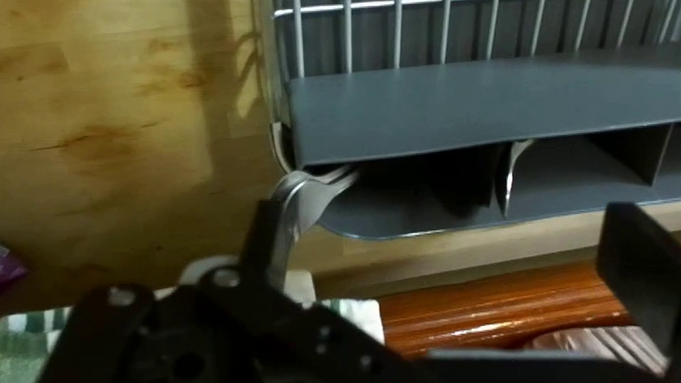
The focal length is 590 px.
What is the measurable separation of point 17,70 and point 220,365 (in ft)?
1.114

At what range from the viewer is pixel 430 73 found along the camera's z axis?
0.360 metres

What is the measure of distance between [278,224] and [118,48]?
29.0 cm

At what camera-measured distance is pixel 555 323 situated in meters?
0.386

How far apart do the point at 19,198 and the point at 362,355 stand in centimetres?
42.5

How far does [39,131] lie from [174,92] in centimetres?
9.8

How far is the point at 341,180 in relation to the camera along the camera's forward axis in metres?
0.291

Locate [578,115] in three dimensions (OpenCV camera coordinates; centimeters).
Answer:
(12.3, -4.0, 30.6)

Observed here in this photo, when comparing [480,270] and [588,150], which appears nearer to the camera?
[588,150]

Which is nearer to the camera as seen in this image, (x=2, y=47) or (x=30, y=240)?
(x=2, y=47)

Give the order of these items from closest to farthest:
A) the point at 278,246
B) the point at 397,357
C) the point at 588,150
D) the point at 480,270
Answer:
the point at 397,357 → the point at 278,246 → the point at 588,150 → the point at 480,270

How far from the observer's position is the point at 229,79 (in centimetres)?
40.8

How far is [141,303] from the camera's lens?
4.15 inches

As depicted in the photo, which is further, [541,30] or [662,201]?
[541,30]

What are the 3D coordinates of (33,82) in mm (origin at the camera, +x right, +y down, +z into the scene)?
(-204, -73, 384)

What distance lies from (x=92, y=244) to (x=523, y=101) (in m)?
0.348

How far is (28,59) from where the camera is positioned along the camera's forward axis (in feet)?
1.230

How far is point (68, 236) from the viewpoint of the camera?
465 mm

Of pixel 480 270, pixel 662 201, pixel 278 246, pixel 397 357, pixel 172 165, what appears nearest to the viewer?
pixel 397 357

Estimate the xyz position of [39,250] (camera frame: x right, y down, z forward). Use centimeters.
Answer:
(-24.0, 4.7, 46.9)

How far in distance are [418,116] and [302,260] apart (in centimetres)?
25.2

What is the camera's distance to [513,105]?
0.319m

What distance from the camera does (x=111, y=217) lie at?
0.462m
